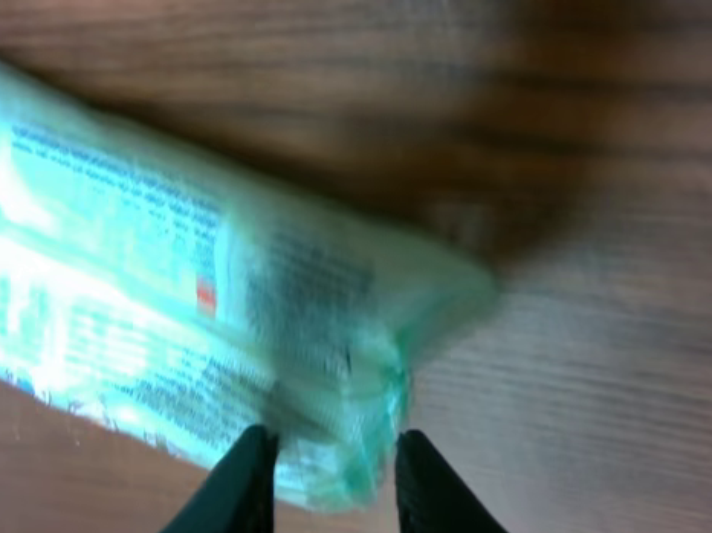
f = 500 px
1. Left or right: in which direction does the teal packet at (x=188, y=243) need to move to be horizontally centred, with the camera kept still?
right
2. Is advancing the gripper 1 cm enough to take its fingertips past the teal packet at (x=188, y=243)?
No.
